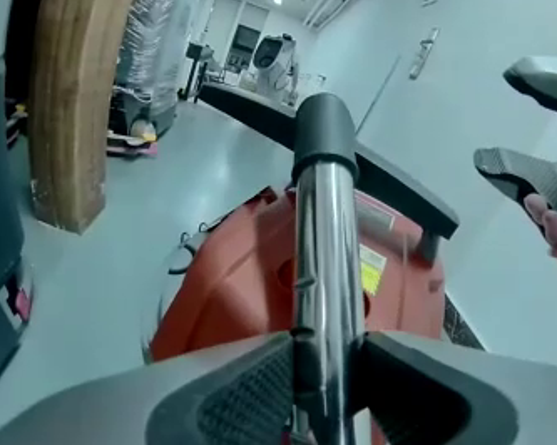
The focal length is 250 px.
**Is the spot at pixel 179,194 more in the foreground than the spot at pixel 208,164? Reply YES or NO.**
YES

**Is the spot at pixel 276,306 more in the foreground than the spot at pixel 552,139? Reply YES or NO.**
YES

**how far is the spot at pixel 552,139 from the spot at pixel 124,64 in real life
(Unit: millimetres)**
1508 mm

